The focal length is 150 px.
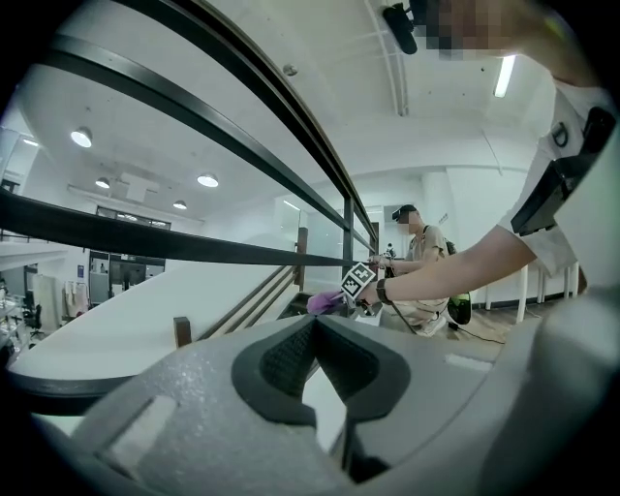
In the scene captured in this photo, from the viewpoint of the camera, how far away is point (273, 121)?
8.759ft

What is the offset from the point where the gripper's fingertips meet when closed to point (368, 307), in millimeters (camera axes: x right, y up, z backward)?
(176, -159, -325)

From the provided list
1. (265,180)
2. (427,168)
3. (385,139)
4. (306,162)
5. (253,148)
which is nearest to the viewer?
(253,148)

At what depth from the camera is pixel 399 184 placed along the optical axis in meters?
3.599

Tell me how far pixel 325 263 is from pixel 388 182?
4330 millimetres

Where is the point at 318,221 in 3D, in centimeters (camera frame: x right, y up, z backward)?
(20.6, 70.1, -482.2)

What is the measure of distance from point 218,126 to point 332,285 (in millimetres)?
4406

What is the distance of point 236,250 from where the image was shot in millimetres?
188

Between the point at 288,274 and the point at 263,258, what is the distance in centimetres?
233.3

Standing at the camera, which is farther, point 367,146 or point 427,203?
point 427,203

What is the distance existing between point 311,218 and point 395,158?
3.307 metres

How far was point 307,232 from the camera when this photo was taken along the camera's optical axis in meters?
2.890

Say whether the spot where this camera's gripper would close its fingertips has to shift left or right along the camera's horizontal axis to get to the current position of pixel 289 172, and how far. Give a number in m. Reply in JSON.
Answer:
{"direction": "left", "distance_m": 0.057}

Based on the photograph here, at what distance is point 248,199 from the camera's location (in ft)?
12.478

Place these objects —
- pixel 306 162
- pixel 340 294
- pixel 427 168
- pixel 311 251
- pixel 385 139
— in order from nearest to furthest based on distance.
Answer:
pixel 340 294
pixel 427 168
pixel 385 139
pixel 306 162
pixel 311 251

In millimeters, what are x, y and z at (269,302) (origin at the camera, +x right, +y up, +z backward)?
(-627, -899, -2039)

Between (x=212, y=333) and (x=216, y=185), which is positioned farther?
(x=216, y=185)

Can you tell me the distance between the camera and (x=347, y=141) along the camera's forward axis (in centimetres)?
251.8

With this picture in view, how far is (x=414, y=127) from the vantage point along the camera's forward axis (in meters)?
1.879

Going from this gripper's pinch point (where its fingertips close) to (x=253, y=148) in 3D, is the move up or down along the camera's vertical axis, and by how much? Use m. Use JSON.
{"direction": "up", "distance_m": 0.210}

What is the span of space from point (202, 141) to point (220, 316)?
4.172 metres

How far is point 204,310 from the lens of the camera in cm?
128.9

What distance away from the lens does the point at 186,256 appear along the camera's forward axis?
0.442 ft

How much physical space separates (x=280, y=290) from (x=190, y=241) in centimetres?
230.6

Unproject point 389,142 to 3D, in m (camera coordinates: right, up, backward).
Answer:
(1.363, 1.746, -2.099)

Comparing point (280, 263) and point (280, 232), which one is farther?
point (280, 232)

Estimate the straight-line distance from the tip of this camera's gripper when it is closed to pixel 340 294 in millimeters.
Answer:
440
